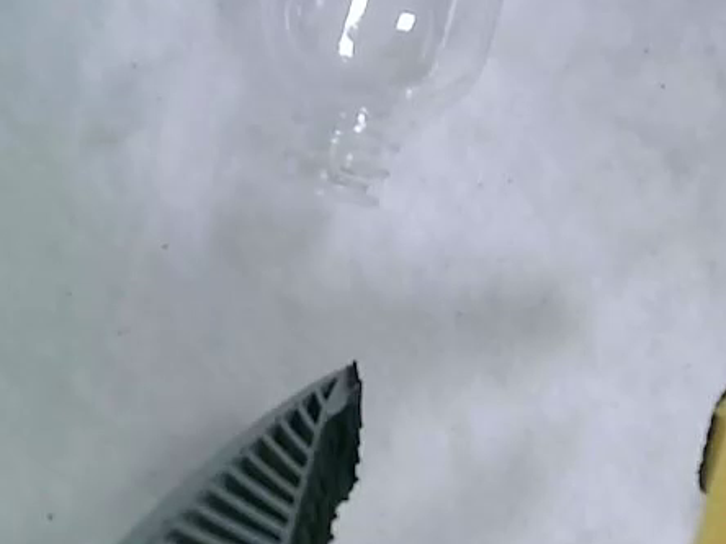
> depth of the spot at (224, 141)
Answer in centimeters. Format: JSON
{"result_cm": 16.5}
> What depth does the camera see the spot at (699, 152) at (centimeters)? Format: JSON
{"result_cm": 15.5}
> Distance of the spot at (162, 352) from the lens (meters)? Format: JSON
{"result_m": 0.160}
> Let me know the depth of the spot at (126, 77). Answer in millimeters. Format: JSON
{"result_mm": 169}
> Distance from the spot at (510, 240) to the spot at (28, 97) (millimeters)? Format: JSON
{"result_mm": 111}
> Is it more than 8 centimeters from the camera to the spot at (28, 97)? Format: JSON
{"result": true}
